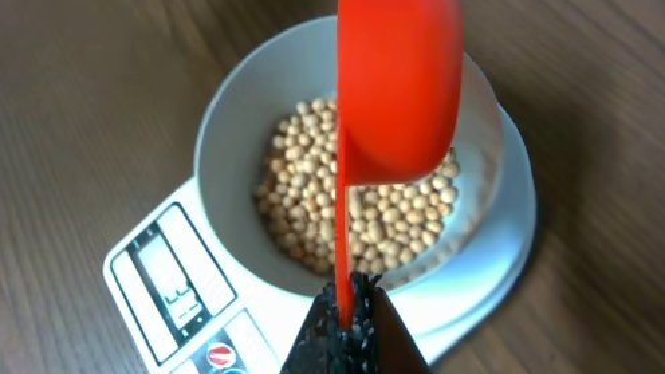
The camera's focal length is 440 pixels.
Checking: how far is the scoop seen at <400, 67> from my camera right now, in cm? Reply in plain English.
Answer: The z-distance from the camera to the scoop seen at <400, 67> is 10.3 cm.
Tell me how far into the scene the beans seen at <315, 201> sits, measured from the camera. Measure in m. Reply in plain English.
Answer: In camera coordinates, the beans seen at <315, 201> has a depth of 0.197 m.
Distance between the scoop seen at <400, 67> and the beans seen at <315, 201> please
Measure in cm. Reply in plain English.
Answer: The distance of the scoop seen at <400, 67> from the beans seen at <315, 201> is about 10.3 cm.
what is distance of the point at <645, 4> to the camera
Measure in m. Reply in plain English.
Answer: The camera is separated from the point at <645, 4> by 0.249 m.
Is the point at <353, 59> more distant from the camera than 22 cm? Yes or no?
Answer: No.
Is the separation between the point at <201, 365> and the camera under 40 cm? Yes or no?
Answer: Yes.
